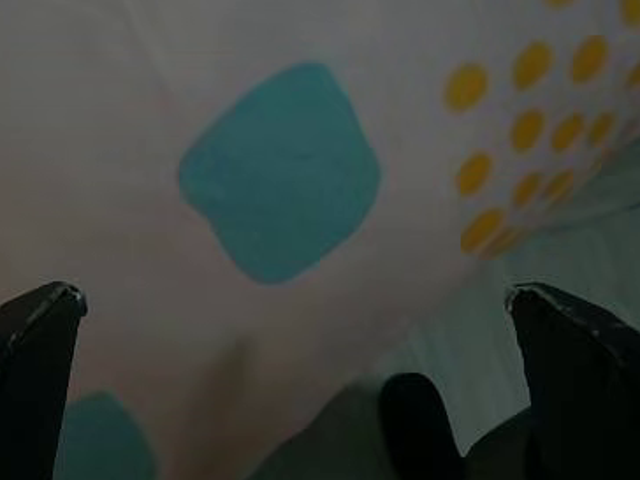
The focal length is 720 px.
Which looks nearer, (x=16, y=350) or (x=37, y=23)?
(x=16, y=350)

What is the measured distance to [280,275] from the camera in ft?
0.593

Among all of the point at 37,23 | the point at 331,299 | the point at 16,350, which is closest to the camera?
the point at 16,350

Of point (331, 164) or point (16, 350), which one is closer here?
point (16, 350)

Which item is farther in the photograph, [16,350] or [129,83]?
[129,83]

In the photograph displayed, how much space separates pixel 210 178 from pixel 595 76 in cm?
13.1

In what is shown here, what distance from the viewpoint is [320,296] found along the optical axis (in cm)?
18.8

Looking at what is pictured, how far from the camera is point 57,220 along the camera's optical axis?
161mm

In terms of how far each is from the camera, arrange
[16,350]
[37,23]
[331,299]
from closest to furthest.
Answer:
1. [16,350]
2. [37,23]
3. [331,299]

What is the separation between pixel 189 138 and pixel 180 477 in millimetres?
91

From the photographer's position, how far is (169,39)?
0.164 metres

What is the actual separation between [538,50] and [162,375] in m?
0.138

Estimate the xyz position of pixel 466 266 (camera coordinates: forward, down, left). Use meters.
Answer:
(0.225, 0.008, -0.044)

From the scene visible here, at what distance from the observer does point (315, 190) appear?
0.588 ft

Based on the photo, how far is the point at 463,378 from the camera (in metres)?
0.727

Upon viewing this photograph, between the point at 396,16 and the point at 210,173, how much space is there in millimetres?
63

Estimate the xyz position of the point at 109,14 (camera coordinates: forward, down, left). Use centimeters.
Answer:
(15.9, -5.2, 4.8)

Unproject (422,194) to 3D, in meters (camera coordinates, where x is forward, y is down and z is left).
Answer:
(0.195, -0.012, -0.027)

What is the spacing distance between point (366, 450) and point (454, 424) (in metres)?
0.091

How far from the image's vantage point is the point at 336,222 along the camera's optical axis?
0.184m

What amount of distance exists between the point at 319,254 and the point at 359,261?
0.012 metres

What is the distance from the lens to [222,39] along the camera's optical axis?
0.168 meters

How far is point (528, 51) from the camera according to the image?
0.208 meters
